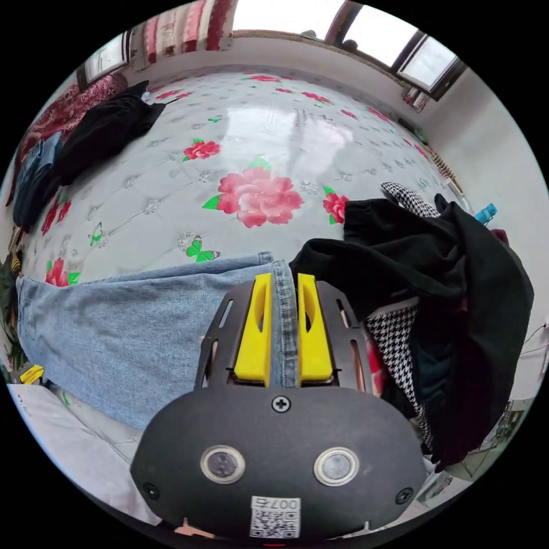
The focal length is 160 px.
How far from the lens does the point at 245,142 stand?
26.2 cm

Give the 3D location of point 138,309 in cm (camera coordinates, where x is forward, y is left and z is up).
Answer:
(16.9, 18.5, -3.7)

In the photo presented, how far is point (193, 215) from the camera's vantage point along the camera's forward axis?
0.210 metres

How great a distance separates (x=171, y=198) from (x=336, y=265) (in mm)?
272

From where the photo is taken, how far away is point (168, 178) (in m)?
0.217

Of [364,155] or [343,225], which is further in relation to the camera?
[364,155]

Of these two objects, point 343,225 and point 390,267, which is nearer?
point 390,267

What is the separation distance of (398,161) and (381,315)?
0.587 metres

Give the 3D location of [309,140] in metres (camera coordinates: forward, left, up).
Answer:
(0.297, -0.081, 0.341)

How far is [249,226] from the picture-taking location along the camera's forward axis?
8.70 inches

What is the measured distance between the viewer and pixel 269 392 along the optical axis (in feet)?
0.156

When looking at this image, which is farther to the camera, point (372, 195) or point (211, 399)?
point (372, 195)

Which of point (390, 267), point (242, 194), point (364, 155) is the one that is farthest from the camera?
point (364, 155)

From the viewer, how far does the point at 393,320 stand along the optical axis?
0.650 feet

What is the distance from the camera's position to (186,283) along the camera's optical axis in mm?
184

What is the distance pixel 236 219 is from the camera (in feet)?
0.722

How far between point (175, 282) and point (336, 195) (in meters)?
0.303

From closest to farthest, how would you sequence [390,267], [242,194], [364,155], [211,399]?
[211,399]
[390,267]
[242,194]
[364,155]

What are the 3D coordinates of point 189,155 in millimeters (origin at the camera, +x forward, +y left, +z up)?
(234, 174, 252)

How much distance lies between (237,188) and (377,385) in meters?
0.395

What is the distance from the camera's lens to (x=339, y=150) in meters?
0.310

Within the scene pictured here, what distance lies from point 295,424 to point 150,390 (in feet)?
0.750
